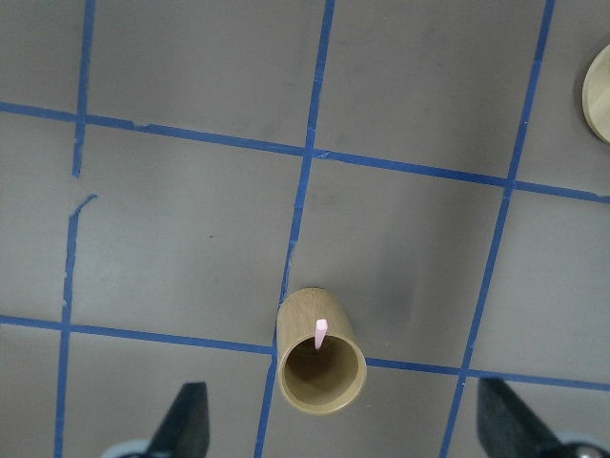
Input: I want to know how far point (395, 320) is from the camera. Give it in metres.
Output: 0.53 m.
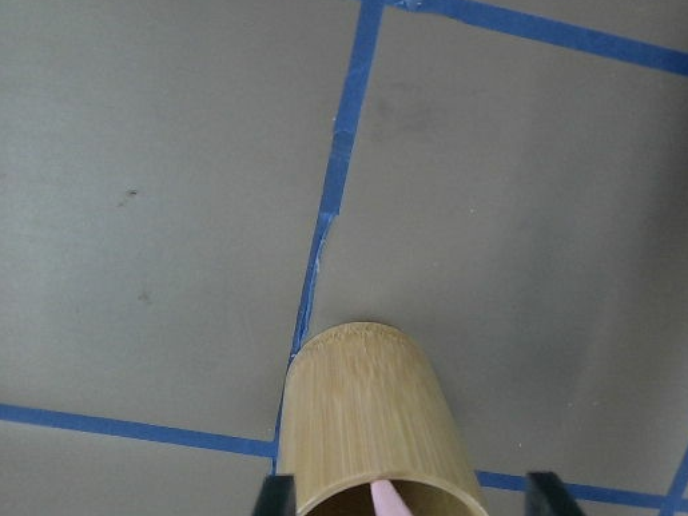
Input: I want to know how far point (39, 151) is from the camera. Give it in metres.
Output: 0.29 m.
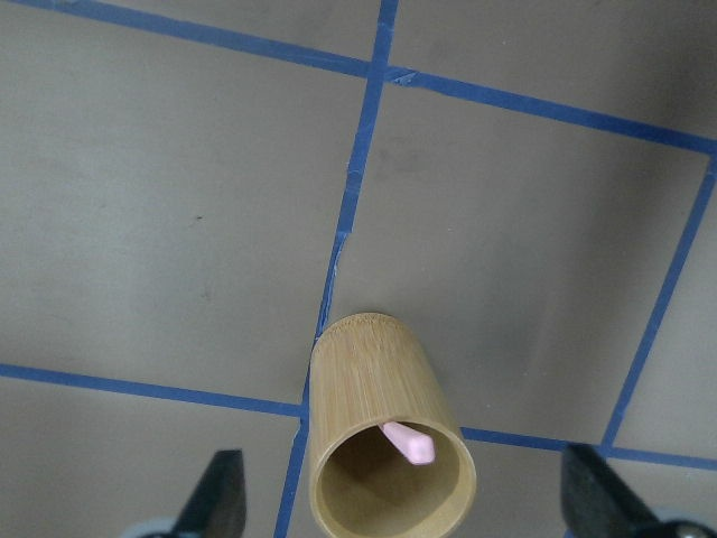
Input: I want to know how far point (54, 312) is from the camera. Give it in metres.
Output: 0.34 m.
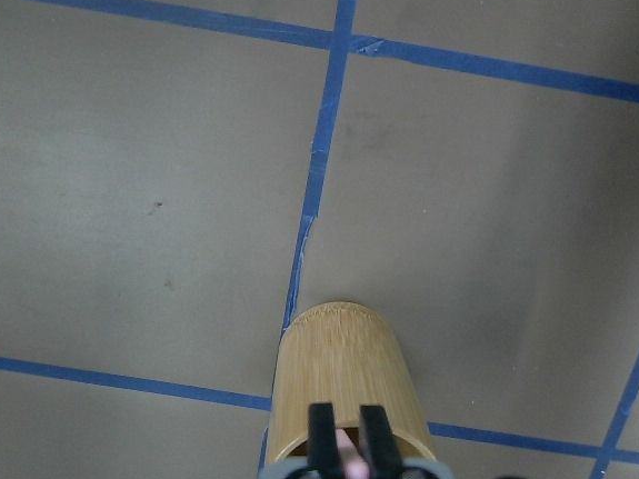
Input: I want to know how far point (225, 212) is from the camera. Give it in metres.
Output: 0.31 m.
